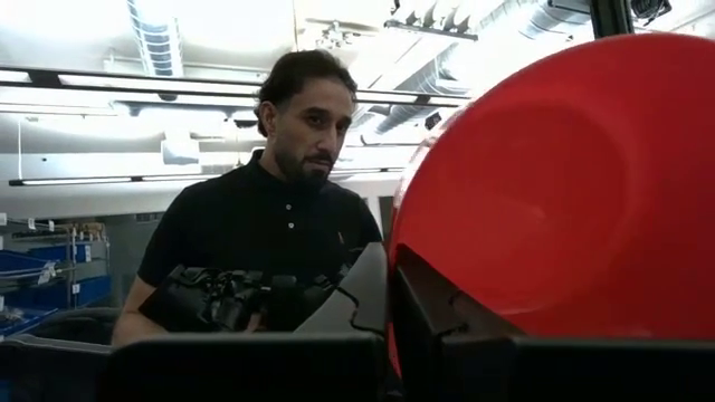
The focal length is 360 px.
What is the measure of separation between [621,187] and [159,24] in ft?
9.874

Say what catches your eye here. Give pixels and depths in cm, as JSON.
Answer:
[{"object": "dark shirt", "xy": [274, 240], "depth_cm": 72.3}]

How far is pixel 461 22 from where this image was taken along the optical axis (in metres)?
2.607

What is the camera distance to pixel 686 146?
0.407ft

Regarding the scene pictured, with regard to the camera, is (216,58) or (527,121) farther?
(216,58)

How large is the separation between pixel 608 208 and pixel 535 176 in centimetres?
3.2

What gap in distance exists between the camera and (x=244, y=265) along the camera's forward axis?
0.692 meters

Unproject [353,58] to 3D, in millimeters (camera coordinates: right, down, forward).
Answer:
(-33, -1272, 3253)

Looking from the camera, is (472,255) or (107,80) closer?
(472,255)

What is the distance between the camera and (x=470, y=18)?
8.441 ft

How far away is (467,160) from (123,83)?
8.881ft

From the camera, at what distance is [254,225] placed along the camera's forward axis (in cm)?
72.6

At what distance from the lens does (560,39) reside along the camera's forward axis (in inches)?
116.62

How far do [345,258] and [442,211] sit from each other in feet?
2.109

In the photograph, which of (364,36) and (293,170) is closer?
(293,170)

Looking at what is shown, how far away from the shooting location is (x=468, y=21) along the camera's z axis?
2.599 metres

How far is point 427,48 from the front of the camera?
302.7 centimetres

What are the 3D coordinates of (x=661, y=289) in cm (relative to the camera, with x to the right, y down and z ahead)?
(11.3, 3.3, 13.3)
